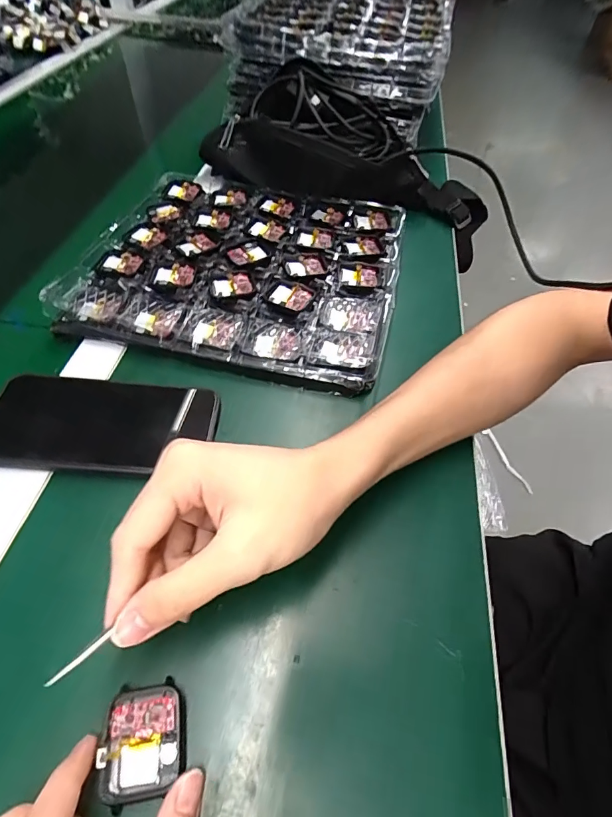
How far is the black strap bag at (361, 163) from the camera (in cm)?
52.7
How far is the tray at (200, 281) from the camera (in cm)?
43.3
